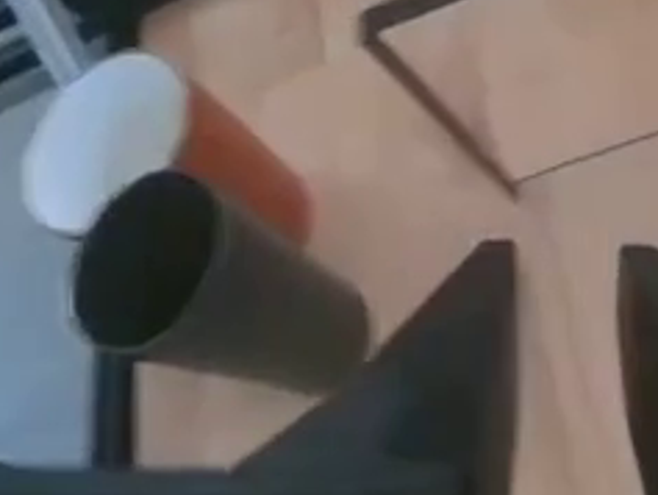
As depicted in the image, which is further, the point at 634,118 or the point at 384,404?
the point at 634,118

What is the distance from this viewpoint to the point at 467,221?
46.2 centimetres

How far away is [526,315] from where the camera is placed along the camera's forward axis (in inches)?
15.46

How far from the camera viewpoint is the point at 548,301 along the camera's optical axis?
1.265 ft

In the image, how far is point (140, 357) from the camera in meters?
0.372

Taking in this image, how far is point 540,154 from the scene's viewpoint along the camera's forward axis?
42.5cm

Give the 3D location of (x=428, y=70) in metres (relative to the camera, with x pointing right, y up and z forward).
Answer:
(0.054, 0.095, 0.485)

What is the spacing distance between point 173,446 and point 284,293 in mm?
129

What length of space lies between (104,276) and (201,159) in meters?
0.069

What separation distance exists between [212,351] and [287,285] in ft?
0.143

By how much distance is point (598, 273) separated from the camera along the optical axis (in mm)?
371

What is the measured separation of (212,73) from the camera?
2.003 ft

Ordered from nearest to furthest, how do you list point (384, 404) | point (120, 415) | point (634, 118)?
1. point (384, 404)
2. point (634, 118)
3. point (120, 415)

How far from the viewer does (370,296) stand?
47.7cm

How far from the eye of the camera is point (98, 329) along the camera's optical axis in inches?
15.16

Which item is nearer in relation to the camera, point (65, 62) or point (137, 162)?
point (137, 162)

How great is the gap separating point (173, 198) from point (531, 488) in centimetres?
18.9

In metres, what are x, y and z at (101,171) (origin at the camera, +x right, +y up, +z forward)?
(-0.101, 0.036, 0.434)

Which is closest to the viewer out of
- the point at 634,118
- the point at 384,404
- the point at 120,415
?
the point at 384,404

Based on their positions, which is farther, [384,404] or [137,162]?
[137,162]

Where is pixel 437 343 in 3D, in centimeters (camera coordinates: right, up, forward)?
(1.0, -0.8, 7.9)

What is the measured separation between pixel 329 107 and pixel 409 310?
14.8 centimetres

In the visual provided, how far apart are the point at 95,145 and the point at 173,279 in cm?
8.0
